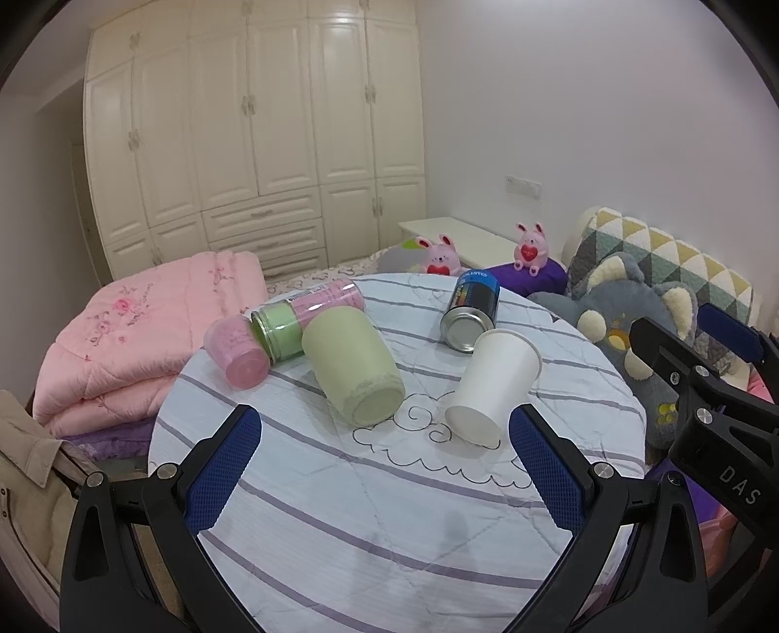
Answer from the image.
how wide would u say the pale green cup at pixel (355, 370) is
[1] 1.9 inches
[2] 2.8 inches
[3] 1.3 inches
=> 2
Depth-wise, which is further back, the dark can at pixel (472, 310) or the white paper cup at pixel (504, 368)?
[1] the dark can
[2] the white paper cup
=> 1
I need the length of the pale green cup at pixel (355, 370).
[1] 2.1 inches
[2] 10.2 inches
[3] 4.6 inches
[4] 1.0 inches
=> 3
ok so the pink cup at pixel (231, 344) and the pale green cup at pixel (355, 370), which one is further away from the camera in this shot
[1] the pink cup
[2] the pale green cup
=> 1
